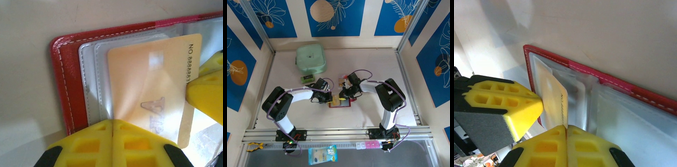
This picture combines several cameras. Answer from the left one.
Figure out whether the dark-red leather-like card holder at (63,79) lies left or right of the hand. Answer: left
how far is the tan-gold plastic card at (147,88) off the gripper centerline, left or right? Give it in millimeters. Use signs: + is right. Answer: 19
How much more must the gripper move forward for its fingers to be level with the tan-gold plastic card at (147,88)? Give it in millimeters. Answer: 8
